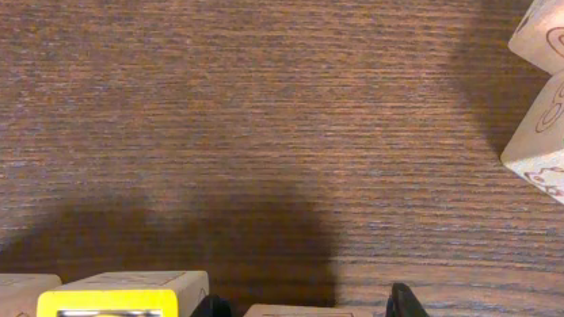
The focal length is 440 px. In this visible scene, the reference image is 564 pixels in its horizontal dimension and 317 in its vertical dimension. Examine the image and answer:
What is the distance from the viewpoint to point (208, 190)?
12.5cm

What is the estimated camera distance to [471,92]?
0.407ft

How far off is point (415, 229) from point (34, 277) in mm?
104

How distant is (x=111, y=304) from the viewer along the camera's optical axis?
92 millimetres

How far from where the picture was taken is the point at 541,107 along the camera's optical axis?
11.4 cm

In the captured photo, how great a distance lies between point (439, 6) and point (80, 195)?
0.386 feet

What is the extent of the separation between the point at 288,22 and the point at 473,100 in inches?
2.30

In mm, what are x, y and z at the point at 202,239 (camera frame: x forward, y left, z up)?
(123, 22, -22)

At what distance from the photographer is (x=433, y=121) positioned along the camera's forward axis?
0.124 m

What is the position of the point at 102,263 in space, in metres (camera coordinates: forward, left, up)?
(0.124, 0.050, -0.029)

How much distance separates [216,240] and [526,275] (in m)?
0.085

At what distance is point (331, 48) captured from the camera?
128mm

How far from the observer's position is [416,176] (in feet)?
0.400

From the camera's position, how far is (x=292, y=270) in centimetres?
12.0

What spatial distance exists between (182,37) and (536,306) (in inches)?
4.92

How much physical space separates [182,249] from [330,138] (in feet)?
0.169

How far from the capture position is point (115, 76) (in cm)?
13.1

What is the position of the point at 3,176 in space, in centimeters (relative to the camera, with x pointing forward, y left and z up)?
(12.9, 8.1, -0.5)
